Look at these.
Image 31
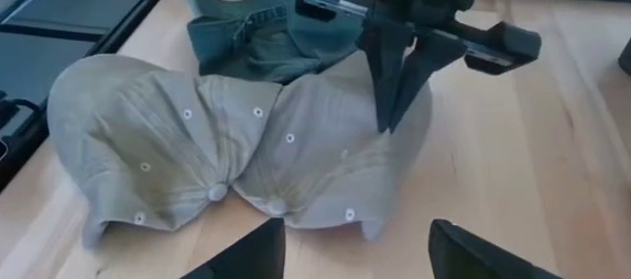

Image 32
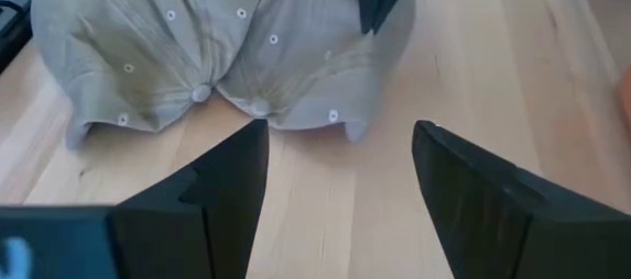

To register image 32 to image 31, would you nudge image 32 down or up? Down.
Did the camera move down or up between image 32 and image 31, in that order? Up.
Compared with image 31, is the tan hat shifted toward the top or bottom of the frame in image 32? Top.
